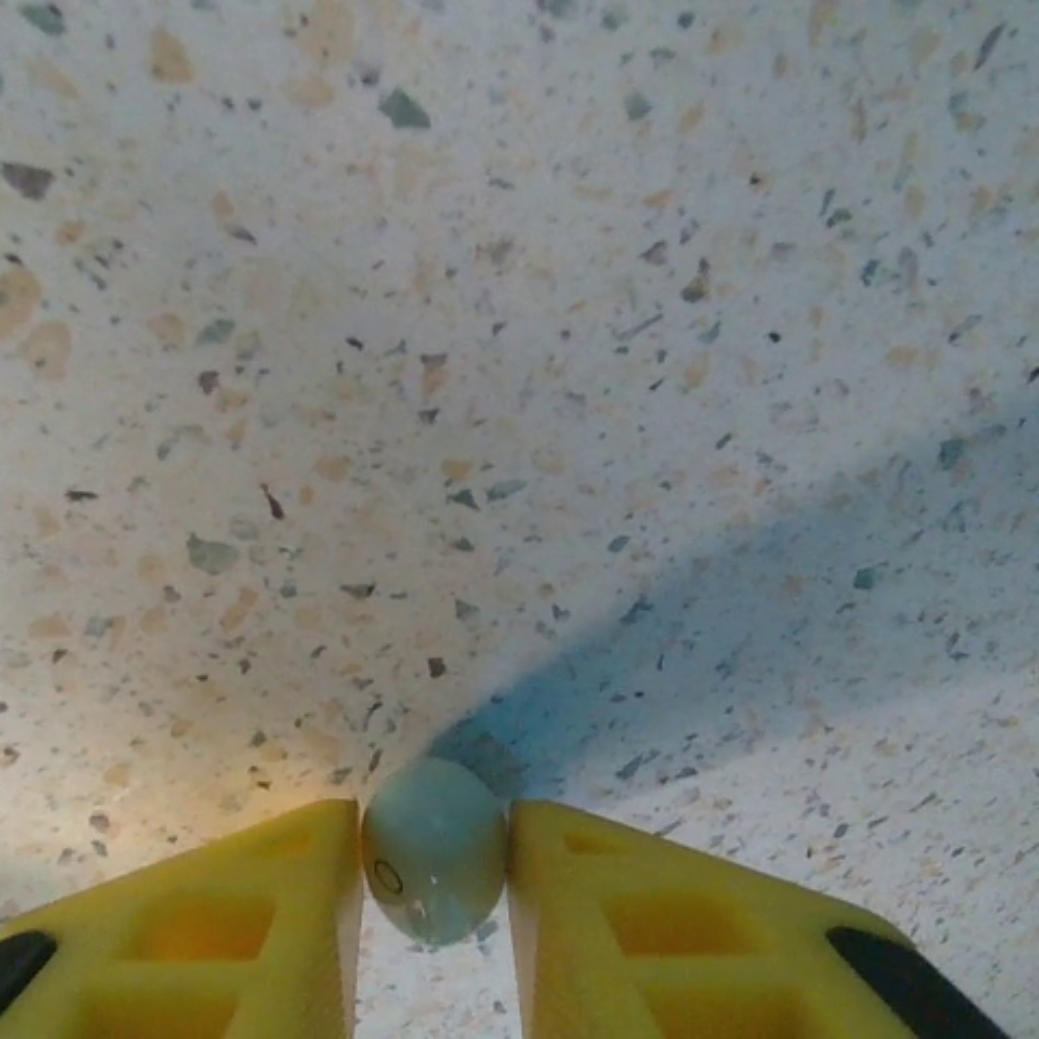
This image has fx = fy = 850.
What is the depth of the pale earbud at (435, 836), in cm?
8.7
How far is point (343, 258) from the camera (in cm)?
6.5
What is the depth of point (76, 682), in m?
0.077
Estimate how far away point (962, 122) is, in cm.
7.5
